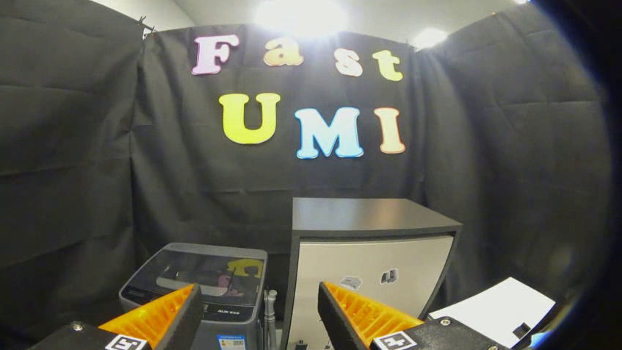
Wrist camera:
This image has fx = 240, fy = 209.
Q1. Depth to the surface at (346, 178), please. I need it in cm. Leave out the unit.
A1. 125.3

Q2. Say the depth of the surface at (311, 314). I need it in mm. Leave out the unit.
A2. 454

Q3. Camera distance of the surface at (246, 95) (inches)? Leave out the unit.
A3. 46.3

